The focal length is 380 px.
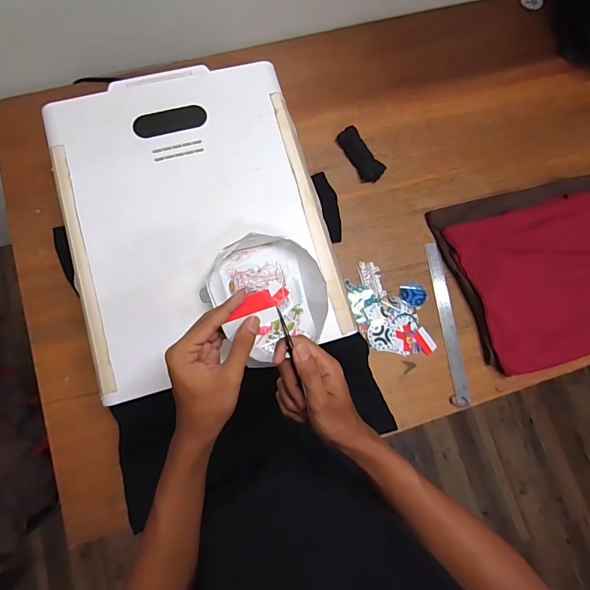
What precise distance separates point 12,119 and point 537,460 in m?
2.085

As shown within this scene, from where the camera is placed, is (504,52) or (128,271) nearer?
(128,271)

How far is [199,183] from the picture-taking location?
2.009 feet

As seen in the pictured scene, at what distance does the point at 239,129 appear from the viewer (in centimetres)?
63.0

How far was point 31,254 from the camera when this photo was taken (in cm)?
70.5

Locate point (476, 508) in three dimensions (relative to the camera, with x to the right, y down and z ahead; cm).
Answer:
(69.8, 83.0, 156.8)

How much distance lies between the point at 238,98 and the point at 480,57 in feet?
2.196

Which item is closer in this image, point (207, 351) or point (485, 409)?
point (207, 351)

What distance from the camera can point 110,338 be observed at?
0.552 m

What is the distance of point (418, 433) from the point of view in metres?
1.559

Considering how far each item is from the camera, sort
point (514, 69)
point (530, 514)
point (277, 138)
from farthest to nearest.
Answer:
point (530, 514) > point (514, 69) > point (277, 138)

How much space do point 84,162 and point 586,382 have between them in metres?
2.009

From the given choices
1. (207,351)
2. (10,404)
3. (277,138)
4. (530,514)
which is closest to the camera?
(207,351)

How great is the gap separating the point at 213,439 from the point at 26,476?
27.46 inches

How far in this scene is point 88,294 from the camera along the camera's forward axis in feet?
1.824

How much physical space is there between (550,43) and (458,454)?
4.584 ft

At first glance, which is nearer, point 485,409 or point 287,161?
point 287,161

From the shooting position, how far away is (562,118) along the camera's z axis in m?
0.952

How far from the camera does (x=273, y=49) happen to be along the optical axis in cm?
89.8

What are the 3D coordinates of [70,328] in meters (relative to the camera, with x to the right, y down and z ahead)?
(-0.431, 0.063, 0.696)

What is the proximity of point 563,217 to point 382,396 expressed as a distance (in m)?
0.560

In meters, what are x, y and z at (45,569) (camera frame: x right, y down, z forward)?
(-0.870, 0.956, 1.286)

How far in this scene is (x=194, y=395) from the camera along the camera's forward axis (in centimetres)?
35.7
